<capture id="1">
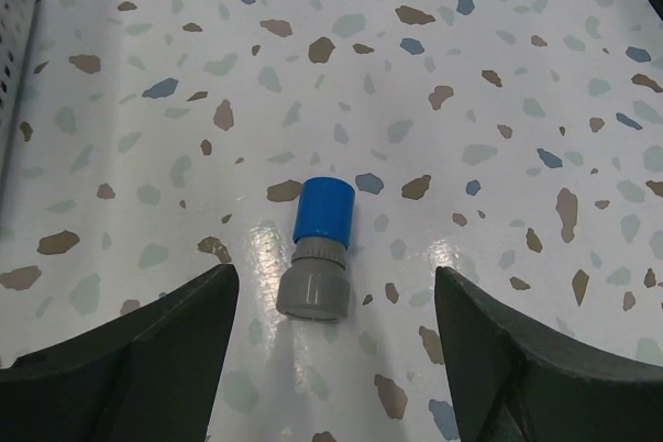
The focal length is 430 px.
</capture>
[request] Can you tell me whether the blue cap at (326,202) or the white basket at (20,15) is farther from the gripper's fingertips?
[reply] the white basket
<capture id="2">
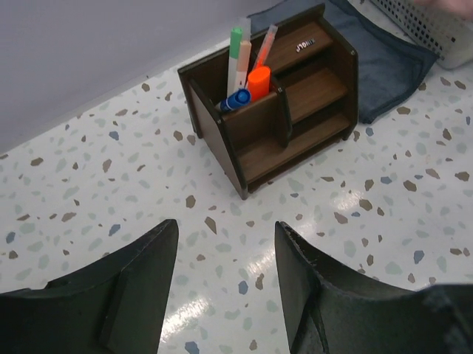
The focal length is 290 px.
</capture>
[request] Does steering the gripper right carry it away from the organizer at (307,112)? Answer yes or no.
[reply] no
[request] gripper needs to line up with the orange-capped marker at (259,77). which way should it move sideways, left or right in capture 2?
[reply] right
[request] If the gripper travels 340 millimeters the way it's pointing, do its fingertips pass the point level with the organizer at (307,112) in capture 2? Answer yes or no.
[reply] yes
